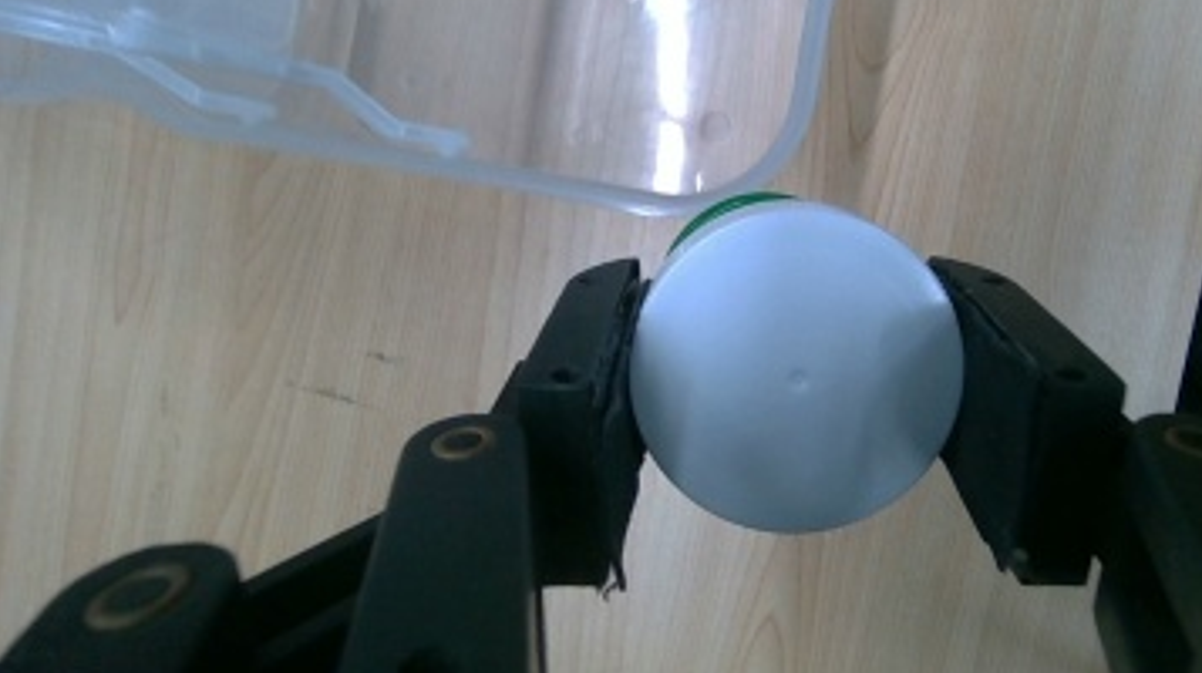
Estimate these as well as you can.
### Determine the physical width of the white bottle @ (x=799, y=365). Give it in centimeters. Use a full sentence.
A grasp on the white bottle @ (x=799, y=365) requires a jaw opening of about 4.0 cm.

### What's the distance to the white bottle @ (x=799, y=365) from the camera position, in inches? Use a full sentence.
The camera is separated from the white bottle @ (x=799, y=365) by 3.4 in.

